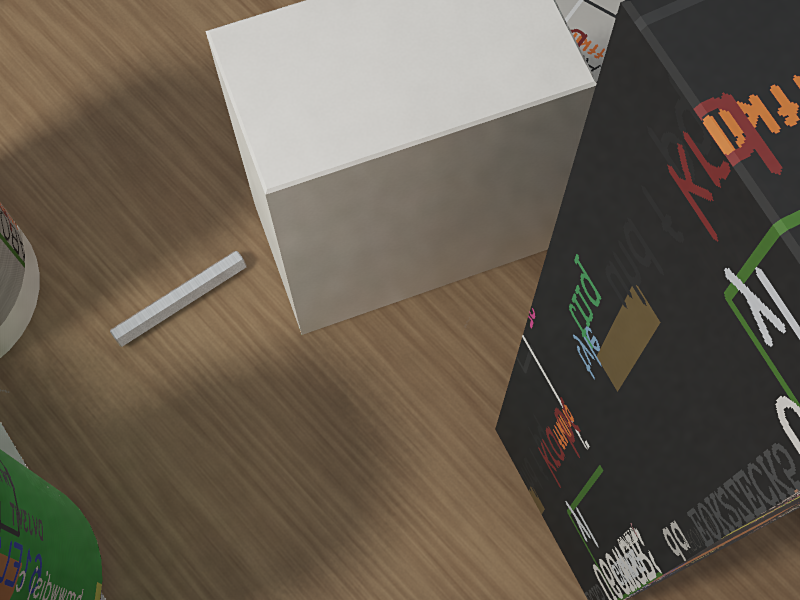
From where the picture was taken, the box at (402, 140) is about 26.5 cm away.
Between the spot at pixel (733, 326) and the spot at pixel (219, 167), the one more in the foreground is the spot at pixel (733, 326).
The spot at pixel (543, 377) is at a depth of 25.9 cm.
